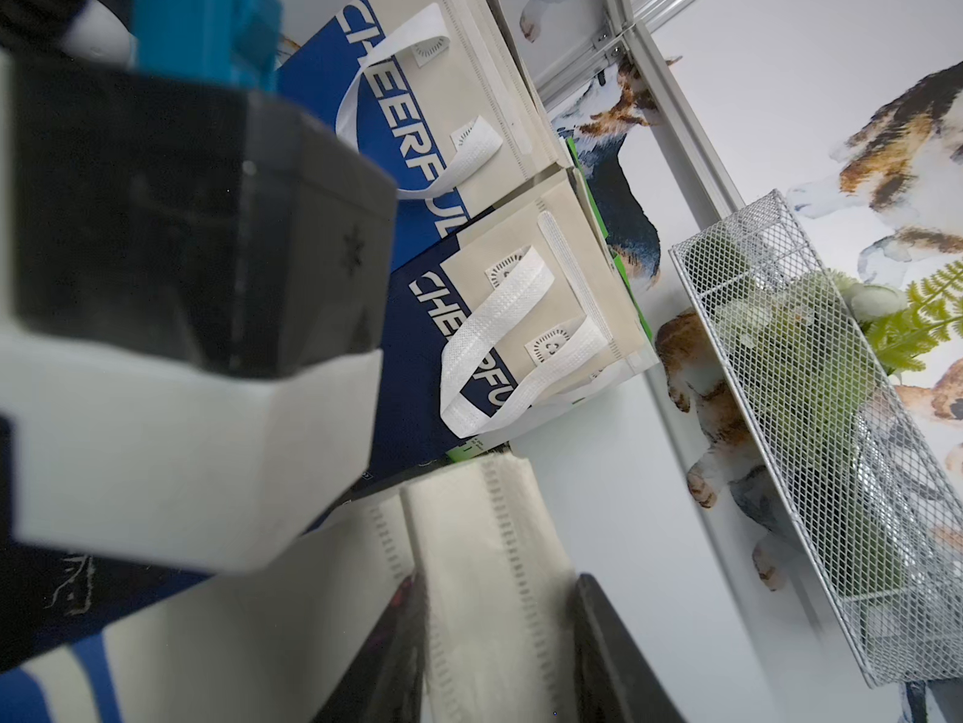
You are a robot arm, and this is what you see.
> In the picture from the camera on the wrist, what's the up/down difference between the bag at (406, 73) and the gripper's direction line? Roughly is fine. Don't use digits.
up: fourteen centimetres
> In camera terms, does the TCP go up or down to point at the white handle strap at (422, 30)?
up
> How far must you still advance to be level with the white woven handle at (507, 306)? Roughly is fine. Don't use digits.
seventeen centimetres
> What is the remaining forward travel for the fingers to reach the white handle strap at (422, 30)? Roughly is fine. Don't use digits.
thirty-two centimetres
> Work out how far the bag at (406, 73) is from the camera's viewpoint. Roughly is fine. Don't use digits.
thirty-three centimetres
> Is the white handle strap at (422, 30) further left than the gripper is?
yes
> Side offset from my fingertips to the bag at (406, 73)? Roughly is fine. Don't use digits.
left: eight centimetres
